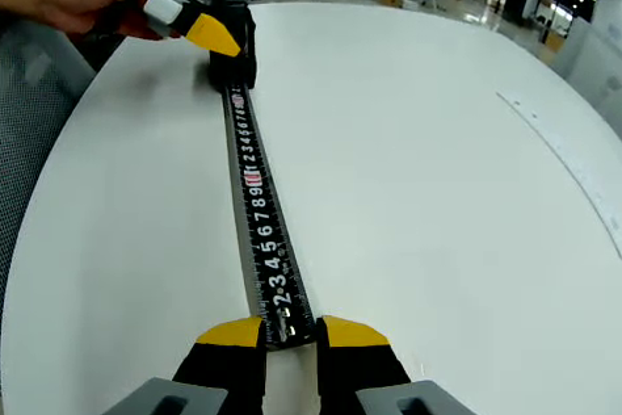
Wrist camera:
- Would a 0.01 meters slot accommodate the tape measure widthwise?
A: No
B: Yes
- A
